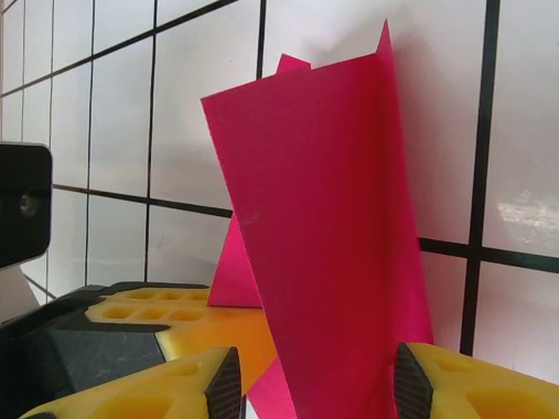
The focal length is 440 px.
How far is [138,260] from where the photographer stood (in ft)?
0.909

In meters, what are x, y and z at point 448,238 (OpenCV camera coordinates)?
(0.050, 0.009, 0.126)

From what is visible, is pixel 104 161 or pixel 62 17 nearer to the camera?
pixel 104 161

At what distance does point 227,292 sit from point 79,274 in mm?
250

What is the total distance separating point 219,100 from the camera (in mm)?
87

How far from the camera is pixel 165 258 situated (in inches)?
9.92

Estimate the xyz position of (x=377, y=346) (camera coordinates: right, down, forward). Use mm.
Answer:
(27, 38, 120)

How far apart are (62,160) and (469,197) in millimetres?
360

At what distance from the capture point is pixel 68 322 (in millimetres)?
140

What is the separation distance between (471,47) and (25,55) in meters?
0.495

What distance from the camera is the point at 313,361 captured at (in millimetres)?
100

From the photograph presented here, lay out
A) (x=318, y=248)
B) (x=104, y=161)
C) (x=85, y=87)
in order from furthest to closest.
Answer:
(x=85, y=87) → (x=104, y=161) → (x=318, y=248)

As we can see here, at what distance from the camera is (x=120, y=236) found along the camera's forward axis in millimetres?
296

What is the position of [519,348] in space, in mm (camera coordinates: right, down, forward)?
(64, 37, 111)

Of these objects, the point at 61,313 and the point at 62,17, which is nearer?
the point at 61,313

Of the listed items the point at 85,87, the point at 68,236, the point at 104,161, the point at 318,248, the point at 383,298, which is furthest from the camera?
the point at 68,236

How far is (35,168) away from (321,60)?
112mm

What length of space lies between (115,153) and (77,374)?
19.5cm

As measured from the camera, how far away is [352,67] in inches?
4.60

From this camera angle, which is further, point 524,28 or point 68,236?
point 68,236

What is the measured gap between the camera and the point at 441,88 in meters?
0.127

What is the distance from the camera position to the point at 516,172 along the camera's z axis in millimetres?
111

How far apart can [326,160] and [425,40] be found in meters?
0.058
